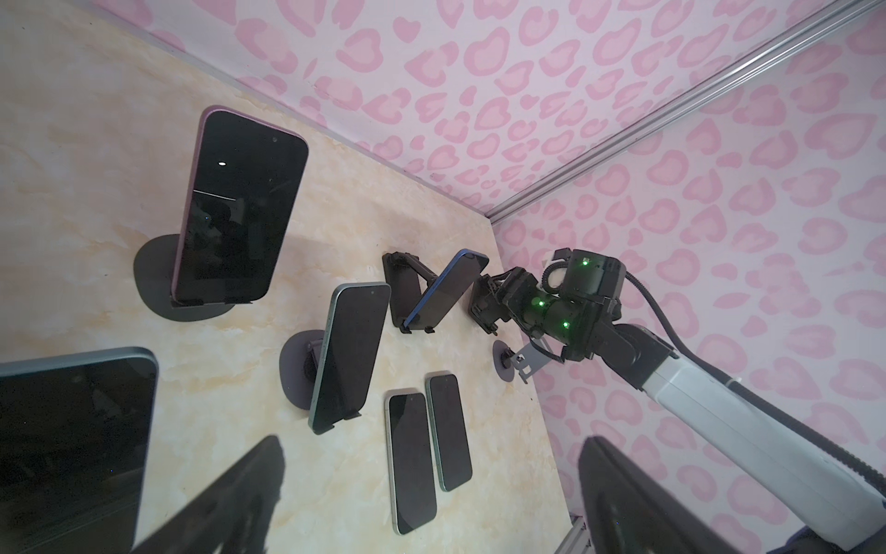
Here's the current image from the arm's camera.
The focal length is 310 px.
### Before grasping the purple-edged phone @ (241, 206), does the gripper need to go left? Yes or no?
Yes

### In gripper-forward terms, how far away is the purple-edged phone @ (241, 206) from the tips?
Something like 17.0 cm.

### Which vertical way does the arm shift, in its camera's picture, to aim straight at the purple-edged phone @ (241, 206)?
Looks like up.

